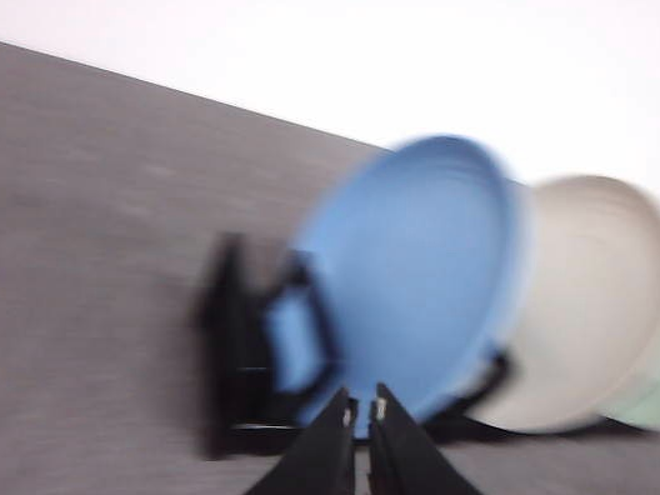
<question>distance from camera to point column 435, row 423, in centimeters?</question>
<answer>37.9 centimeters</answer>
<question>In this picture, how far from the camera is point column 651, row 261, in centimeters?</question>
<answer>40.2 centimeters</answer>
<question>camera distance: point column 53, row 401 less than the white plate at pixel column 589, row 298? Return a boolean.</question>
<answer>true</answer>
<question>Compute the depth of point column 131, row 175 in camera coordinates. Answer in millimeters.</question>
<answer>520 millimeters</answer>
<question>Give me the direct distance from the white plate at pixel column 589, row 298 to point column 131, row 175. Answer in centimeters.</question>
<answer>40.0 centimeters</answer>
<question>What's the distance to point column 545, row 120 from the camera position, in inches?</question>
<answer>32.0 inches</answer>
